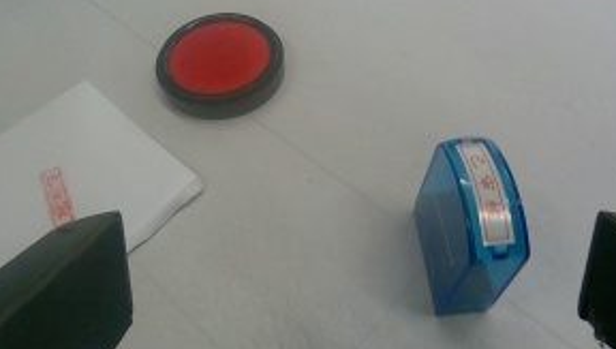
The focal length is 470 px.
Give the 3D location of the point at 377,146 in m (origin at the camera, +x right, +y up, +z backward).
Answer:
(0.034, 0.013, -0.231)

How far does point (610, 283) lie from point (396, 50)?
0.674ft

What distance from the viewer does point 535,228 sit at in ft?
0.664

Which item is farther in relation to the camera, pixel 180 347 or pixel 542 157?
pixel 542 157

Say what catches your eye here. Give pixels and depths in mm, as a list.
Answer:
- blue stamp (473, 225): 143 mm

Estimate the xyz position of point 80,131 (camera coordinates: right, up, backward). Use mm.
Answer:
(-120, 22, -248)

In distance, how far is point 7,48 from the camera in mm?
288

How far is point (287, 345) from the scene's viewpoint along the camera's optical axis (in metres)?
0.181

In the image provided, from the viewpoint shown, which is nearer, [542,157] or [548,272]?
[548,272]

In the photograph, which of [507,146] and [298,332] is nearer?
[298,332]

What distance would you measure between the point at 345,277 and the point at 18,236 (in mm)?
153

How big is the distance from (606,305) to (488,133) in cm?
15.9

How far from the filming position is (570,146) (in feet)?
0.737

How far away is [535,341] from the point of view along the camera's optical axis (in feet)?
0.577

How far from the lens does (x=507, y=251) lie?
0.141 m

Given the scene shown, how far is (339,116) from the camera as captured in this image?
24.3 centimetres

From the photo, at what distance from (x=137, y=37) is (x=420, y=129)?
17.8cm

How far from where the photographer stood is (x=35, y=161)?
0.784 feet
